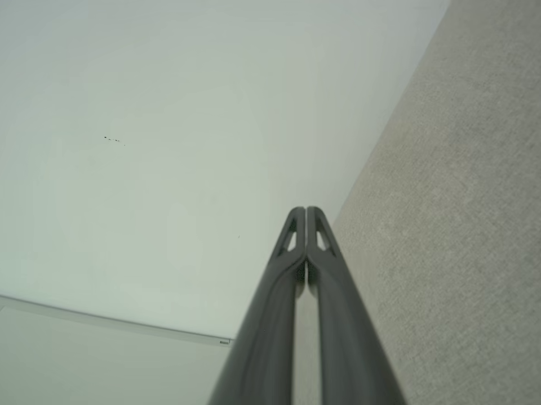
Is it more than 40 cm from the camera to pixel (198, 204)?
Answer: yep
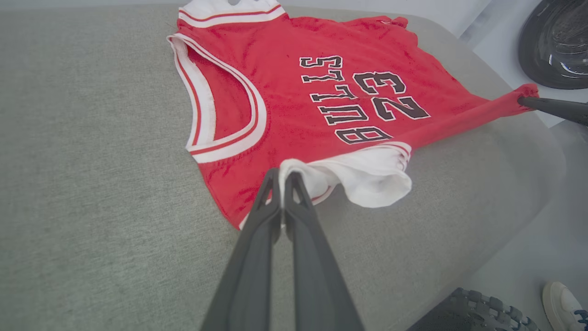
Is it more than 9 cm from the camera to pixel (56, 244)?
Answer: yep
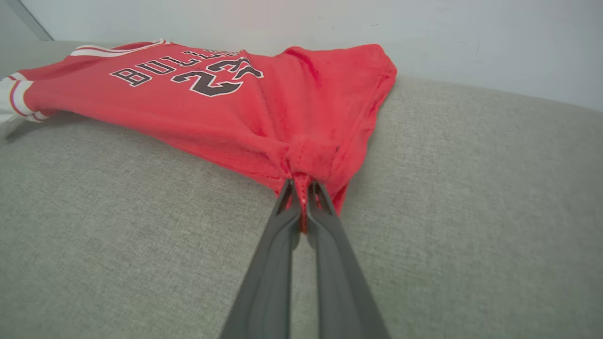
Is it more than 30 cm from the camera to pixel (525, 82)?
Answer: yep
